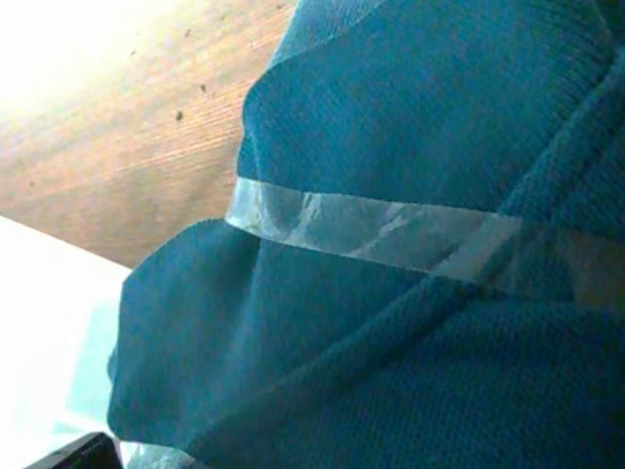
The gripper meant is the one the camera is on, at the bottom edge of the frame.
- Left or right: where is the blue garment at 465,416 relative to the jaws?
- Right
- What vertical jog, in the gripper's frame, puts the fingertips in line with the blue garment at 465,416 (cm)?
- Up 1.9cm
